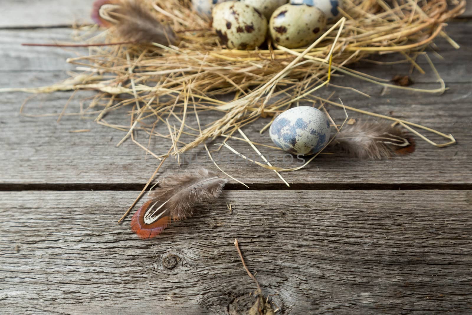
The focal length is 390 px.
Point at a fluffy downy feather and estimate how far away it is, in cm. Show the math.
Pixel: (175, 200)
Edge pixels: (132, 229), (215, 174)
Size in the image = √((215 − 132)² + (229 − 174)²) = 100 px
Physical size ≈ 5.1 cm
Depth = focal length × physical size ÷ size in the image = 390 × 5.1 ÷ 100 = 19.9 cm
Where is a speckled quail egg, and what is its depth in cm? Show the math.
Pixel: (301, 130)
Edge pixels: (269, 132), (329, 129)
Size in the image = √((329 − 269)² + (132 − 129)²) = 60 px
Physical size ≈ 3.1 cm
Depth = focal length × physical size ÷ size in the image = 390 × 3.1 ÷ 60 = 20.1 cm
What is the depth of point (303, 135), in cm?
19.9
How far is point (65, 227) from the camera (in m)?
0.200
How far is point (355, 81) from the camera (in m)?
0.249
